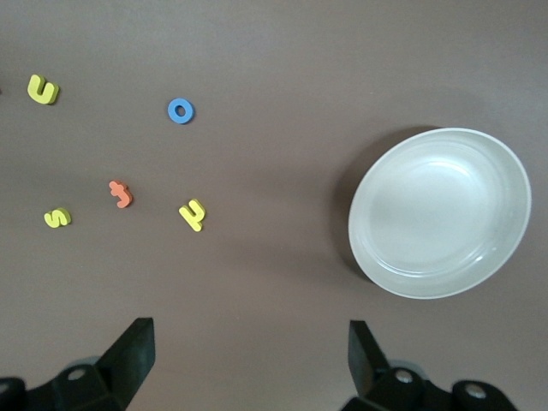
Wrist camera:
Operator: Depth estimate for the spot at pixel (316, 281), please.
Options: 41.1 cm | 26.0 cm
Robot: 41.1 cm
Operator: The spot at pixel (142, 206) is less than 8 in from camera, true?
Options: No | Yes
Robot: No
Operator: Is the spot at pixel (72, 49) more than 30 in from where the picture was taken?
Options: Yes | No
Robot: No
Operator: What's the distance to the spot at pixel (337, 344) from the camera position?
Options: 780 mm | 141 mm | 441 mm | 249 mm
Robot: 441 mm
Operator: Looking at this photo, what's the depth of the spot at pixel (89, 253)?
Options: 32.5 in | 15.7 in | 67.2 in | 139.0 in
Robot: 15.7 in
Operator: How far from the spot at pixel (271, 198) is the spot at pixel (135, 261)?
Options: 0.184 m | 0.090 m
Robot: 0.184 m
